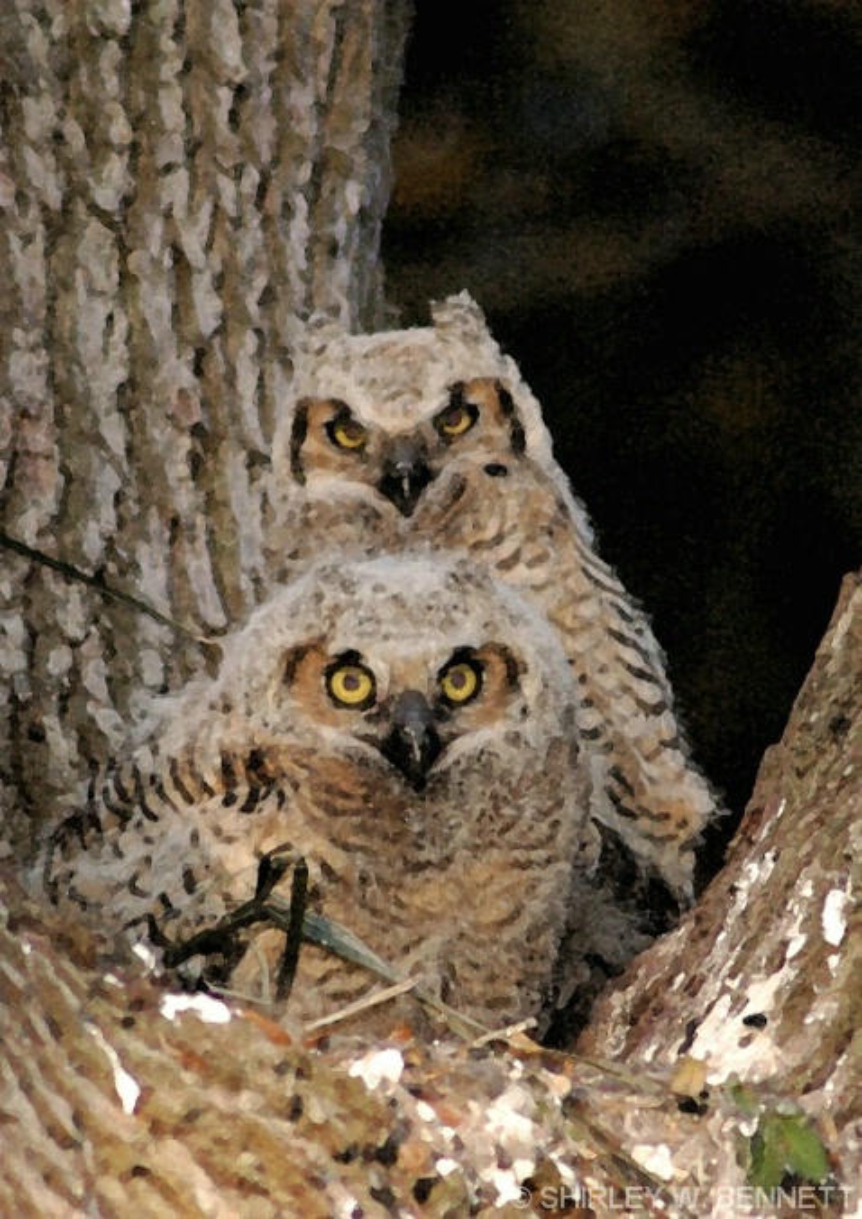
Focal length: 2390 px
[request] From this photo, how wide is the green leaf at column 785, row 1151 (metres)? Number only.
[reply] 0.037
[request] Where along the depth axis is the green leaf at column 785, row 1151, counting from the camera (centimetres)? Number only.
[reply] 115.6
